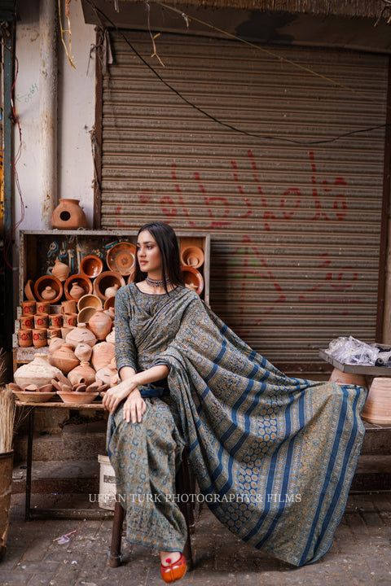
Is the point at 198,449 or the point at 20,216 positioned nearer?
the point at 198,449

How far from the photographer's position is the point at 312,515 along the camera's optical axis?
286 cm

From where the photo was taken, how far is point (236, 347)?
10.6 ft

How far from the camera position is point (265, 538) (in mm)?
2830

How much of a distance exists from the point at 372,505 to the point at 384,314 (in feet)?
6.40

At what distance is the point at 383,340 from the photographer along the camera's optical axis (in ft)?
16.1

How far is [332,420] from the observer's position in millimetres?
2992

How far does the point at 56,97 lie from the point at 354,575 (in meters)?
4.41

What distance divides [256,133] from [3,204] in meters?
2.47

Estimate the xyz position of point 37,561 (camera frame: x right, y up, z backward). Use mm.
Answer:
(-947, -1613, -2867)

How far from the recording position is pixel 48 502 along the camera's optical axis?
3.62m

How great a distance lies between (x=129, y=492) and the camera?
8.18 ft

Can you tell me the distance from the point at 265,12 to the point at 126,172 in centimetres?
182

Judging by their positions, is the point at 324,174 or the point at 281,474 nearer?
the point at 281,474

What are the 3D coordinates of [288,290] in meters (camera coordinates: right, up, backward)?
(0.93, 0.03, -4.74)

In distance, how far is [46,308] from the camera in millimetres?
4191

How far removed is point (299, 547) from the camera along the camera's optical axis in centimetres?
282

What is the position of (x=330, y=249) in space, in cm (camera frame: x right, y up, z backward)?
(135, 44, -477)

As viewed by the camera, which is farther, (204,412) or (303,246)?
(303,246)

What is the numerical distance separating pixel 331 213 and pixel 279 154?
783 mm

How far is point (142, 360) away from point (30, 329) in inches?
58.7
